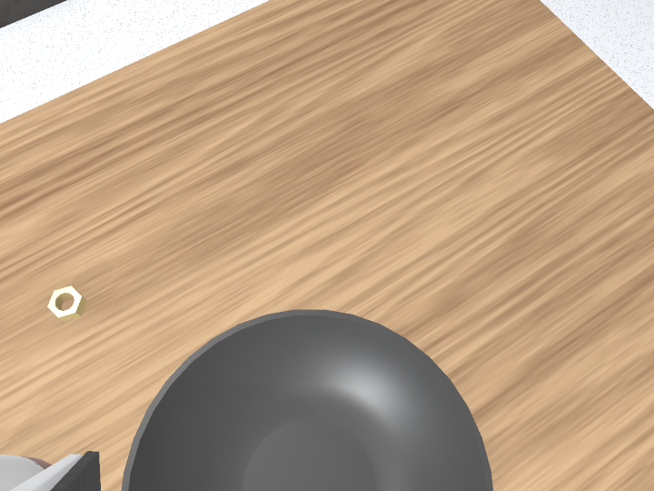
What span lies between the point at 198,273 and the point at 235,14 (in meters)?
1.305

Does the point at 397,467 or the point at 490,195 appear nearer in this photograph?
the point at 397,467

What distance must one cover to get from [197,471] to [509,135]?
271 millimetres

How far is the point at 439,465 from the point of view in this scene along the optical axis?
264 mm

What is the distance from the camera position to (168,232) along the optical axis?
330mm

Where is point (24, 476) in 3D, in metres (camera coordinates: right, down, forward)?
(-0.131, 0.101, 0.241)

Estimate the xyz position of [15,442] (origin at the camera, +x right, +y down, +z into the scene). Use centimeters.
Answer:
(-15.9, 10.0, 28.4)

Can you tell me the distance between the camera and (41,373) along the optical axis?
0.975 ft

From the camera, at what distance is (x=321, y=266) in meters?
0.323

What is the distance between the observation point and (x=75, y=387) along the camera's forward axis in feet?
0.966

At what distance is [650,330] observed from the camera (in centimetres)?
31.0

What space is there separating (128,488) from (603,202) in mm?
305

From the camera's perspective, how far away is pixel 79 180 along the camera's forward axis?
34.3 centimetres

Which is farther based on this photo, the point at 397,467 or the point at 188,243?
the point at 188,243

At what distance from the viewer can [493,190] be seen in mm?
344

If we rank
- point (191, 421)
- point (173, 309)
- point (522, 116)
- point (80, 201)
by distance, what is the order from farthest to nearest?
1. point (522, 116)
2. point (80, 201)
3. point (173, 309)
4. point (191, 421)

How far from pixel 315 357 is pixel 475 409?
8.9 cm
